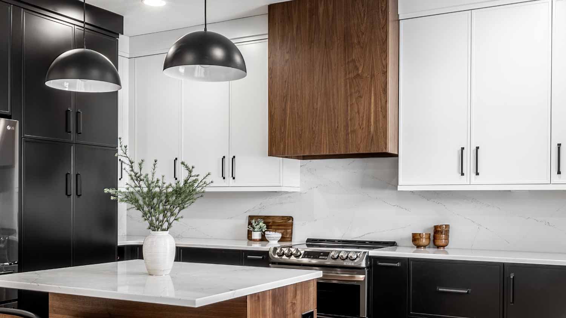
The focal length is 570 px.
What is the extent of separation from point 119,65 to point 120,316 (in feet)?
10.7

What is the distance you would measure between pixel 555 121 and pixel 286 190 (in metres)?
2.02

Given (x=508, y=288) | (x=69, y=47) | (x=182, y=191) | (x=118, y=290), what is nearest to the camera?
(x=118, y=290)

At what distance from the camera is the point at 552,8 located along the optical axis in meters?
3.62

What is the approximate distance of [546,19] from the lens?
11.9ft

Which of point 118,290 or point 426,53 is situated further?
point 426,53

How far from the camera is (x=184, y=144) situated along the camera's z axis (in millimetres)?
4902

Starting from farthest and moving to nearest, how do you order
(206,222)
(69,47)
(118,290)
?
1. (206,222)
2. (69,47)
3. (118,290)

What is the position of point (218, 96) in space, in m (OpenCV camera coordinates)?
(-0.55, -0.53, 4.77)

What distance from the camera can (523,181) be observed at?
3633 mm

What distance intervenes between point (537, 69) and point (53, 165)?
3322 mm

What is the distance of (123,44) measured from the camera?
205 inches

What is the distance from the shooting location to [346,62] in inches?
161

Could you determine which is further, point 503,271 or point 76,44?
point 76,44

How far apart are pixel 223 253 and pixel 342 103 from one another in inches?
58.5

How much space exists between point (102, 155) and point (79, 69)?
5.80ft

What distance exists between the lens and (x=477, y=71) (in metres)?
3.83

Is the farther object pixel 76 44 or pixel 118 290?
pixel 76 44

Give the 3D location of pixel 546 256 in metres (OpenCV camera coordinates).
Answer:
(1.61, 0.60, 3.46)

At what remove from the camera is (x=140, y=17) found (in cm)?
472

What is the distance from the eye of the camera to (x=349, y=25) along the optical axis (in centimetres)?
408

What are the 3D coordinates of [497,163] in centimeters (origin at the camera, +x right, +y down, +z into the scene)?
(141, 3, 372)

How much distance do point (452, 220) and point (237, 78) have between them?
2.18 meters
